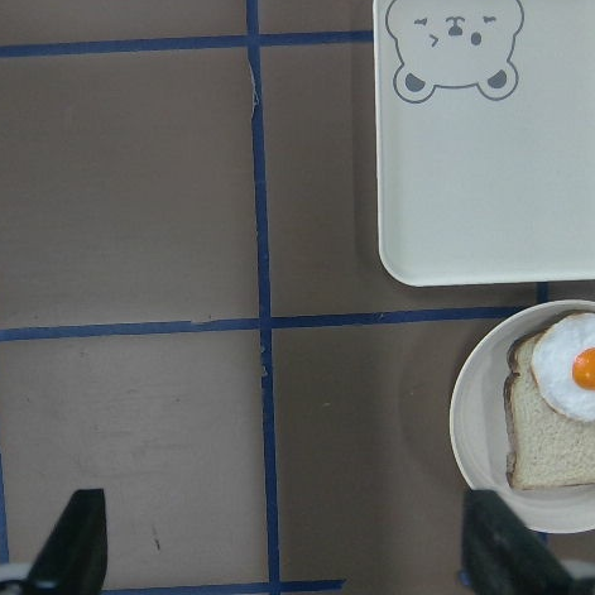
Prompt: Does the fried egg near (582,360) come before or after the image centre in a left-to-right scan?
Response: after

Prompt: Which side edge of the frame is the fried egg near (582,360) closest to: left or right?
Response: right

